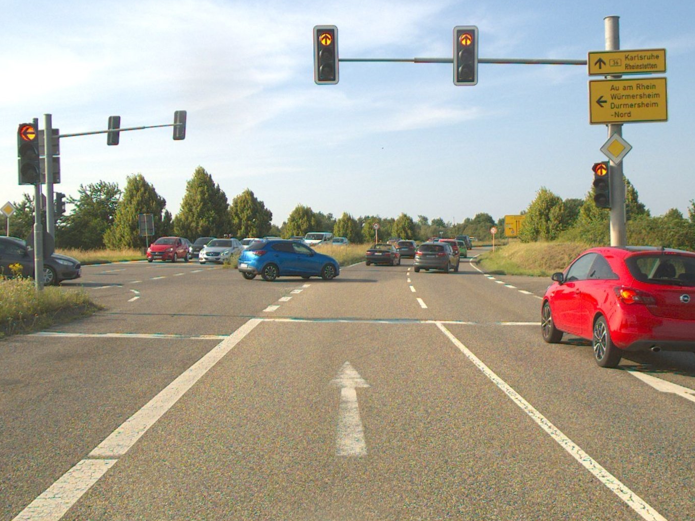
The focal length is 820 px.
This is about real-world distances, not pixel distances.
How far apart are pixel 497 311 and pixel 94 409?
1217 centimetres

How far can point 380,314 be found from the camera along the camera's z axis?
1707 cm

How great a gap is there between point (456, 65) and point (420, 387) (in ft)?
46.5

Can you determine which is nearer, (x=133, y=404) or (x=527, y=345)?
(x=133, y=404)

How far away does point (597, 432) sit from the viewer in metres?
6.66

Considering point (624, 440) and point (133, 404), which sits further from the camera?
point (133, 404)

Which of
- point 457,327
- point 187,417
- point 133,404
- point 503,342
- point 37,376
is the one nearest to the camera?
point 187,417

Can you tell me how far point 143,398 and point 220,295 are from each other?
14.4 meters

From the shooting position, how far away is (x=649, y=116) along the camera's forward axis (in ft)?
67.8

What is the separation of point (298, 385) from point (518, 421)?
257 centimetres

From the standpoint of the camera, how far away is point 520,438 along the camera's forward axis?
6.49 meters

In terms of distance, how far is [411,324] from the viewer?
603 inches

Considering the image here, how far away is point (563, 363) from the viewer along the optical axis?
10.6 metres

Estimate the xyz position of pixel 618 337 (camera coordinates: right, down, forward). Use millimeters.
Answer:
(3283, 882, 9918)

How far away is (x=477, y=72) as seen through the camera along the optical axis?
21335mm

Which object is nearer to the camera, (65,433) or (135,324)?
(65,433)

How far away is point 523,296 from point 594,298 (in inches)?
512

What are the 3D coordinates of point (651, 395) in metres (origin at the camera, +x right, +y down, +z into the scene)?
(3.11, 1.33, 8.40)

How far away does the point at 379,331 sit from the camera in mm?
14089

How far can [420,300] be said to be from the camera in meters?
21.3

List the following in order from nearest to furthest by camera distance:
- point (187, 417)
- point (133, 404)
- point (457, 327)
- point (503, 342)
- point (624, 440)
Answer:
point (624, 440) < point (187, 417) < point (133, 404) < point (503, 342) < point (457, 327)

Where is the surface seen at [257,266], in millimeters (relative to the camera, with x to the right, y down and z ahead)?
(-3244, 187, 29427)

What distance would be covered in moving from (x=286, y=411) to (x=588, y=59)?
54.3ft
